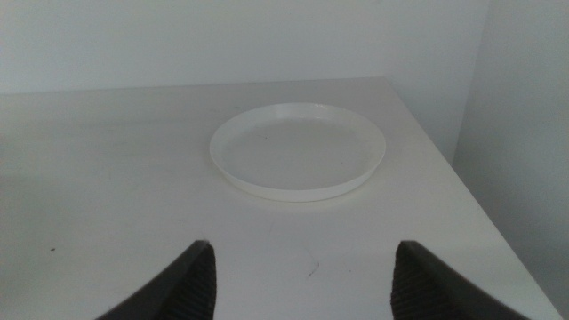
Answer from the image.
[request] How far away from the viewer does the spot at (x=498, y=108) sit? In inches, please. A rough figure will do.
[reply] 22
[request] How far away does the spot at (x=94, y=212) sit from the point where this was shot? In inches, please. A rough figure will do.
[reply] 15
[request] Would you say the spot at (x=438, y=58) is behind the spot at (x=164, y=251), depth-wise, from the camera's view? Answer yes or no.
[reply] Yes
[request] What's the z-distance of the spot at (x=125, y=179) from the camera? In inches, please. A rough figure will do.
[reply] 16
